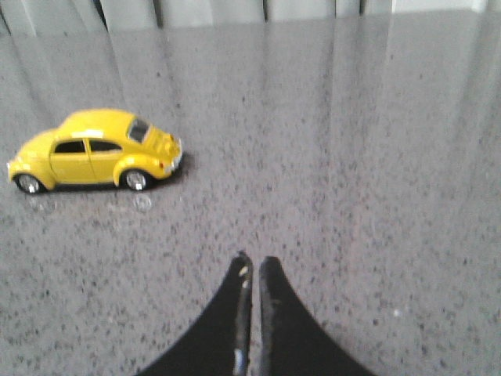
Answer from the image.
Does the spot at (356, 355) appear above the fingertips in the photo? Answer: No.
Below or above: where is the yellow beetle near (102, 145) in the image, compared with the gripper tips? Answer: The yellow beetle near (102, 145) appears above the gripper tips in the image.
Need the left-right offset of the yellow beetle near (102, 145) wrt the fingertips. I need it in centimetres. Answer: 9.0 cm to the left to line up with the yellow beetle near (102, 145).
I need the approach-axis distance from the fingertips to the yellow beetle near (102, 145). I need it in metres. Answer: I'd say 0.128 m.
